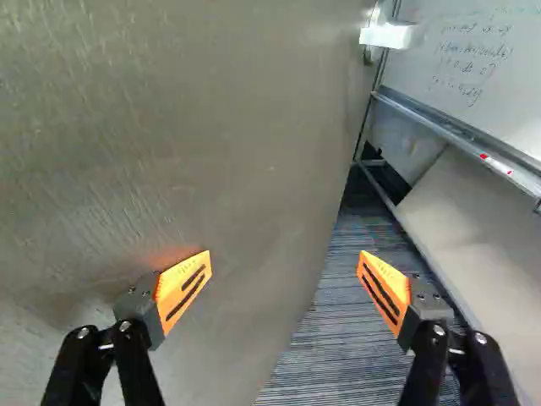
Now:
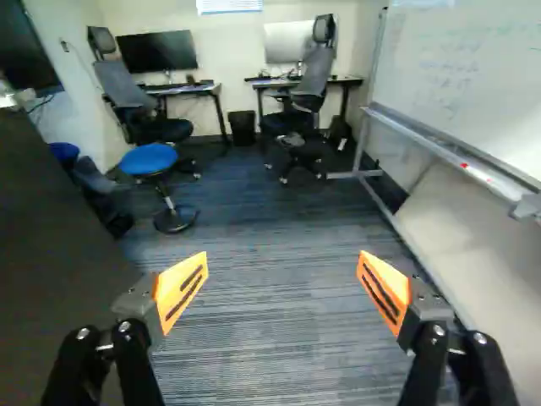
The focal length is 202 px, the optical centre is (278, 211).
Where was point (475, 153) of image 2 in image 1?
[494, 144]
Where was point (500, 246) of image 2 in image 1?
[508, 242]
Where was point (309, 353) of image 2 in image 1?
[309, 345]
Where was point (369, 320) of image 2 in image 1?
[370, 312]
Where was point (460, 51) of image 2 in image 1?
[486, 33]
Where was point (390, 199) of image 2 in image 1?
[392, 190]
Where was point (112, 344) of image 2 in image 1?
on the gripper
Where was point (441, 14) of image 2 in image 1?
out of view
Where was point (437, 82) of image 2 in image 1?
[458, 66]
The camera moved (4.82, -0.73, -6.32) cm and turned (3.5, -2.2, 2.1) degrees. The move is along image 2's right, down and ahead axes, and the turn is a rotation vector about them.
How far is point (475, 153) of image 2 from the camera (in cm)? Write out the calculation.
In image 1: (494, 144)
Lens distortion: too large to triangulate
Depth ~ 74.6 cm
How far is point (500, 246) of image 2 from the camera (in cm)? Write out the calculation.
In image 1: (508, 242)
Lens distortion: too large to triangulate
Depth ~ 81.8 cm
